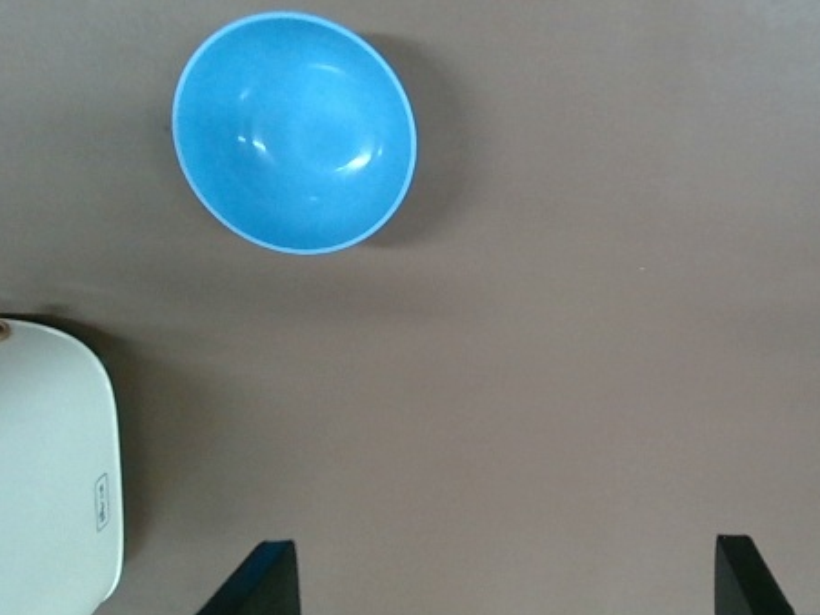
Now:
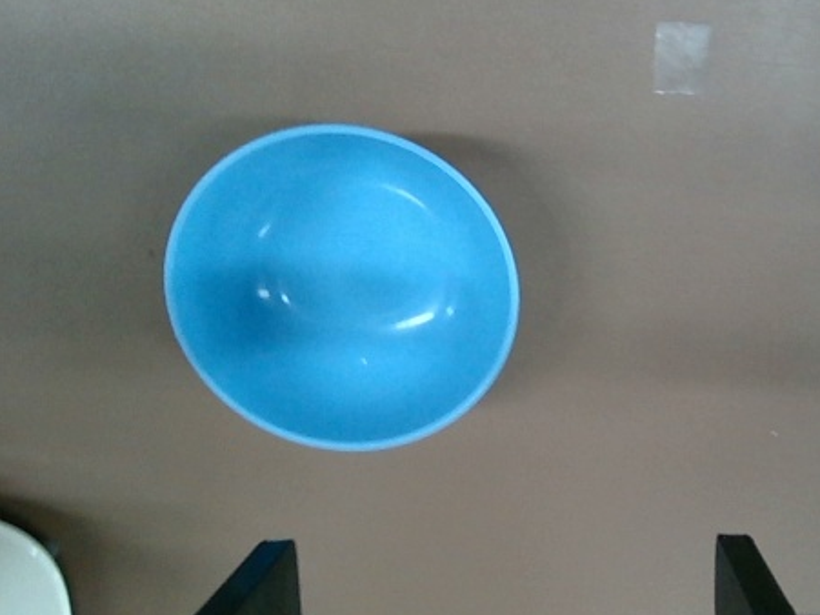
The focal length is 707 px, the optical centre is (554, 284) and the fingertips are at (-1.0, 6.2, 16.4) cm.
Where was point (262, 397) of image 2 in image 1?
[243, 213]
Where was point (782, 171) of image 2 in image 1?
[623, 54]
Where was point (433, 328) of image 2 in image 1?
[360, 171]
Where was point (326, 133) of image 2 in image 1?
[285, 18]
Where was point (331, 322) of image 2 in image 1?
[292, 166]
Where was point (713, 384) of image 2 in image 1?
[587, 227]
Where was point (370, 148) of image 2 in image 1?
[317, 35]
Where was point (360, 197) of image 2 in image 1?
[312, 74]
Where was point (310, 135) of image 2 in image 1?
[274, 19]
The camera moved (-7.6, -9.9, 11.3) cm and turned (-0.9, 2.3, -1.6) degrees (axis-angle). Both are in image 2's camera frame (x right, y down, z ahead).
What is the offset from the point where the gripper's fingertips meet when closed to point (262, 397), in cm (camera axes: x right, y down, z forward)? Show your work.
Same point in image 1: (243, 213)
Lens distortion: small
Without the rotation = (243, 213) rotated by (0.9, -2.3, 1.6) degrees = (210, 191)
Shift in y = 191 − 397 = -206 px
Pixels from centre = 191 − 284 = -93 px
Depth = (focal length × move down − pixels from centre × move ahead) / shift = (707 × (-9.9) − (-93) × 11.3) / (-206) = (-6999.3 − (-1050.9)) / (-206) = -5948.4 / (-206) = 28.9 cm
Right of the camera = (x − centre x) × depth / focal length = (262 − 554) × 28.9 / 707 = -11.9 cm
Down from the camera = (y − centre y) × depth / focal length = (397 − 284) × 28.9 / 707 = 4.6 cm
Offset = (right, down, depth) − fingertips = (-11.9, 4.6, 28.9) − (-1.0, 6.2, 16.4) = (-10.9, -1.6, 12.5) cm
Between the fingers? no
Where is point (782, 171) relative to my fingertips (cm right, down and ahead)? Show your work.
Same point in image 1: (623, 54)
Lens distortion: small
Without the rotation = (623, 54) rotated by (0.9, -2.3, 1.6) degrees = (601, 44)
Shift in x = 601 − 782 = -181 px
Pixels from centre = 601 − 554 = 47 px
Depth = (focal length × move right − pixels from centre × move ahead) / shift = (707 × (-7.6) − 47 × 11.3) / (-181) = (-5373.2 − 531.1) / (-181) = -5904.3 / (-181) = 32.6 cm
Right of the camera = (x − centre x) × depth / focal length = (782 − 554) × 32.6 / 707 = 10.5 cm
Down from the camera = (y − centre y) × depth / focal length = (171 − 284) × 32.6 / 707 = -5.2 cm
Offset = (right, down, depth) − fingertips = (10.5, -5.2, 32.6) − (-1.0, 6.2, 16.4) = (11.5, -11.4, 16.2) cm
Between the fingers? no
